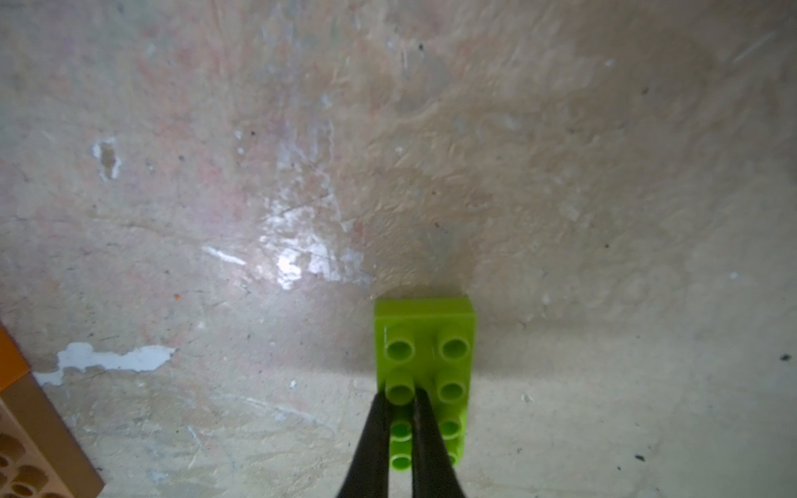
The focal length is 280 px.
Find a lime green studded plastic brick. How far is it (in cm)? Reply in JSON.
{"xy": [424, 330], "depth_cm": 8.6}
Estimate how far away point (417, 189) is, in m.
0.079
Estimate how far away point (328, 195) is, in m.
0.079
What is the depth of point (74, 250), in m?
0.083
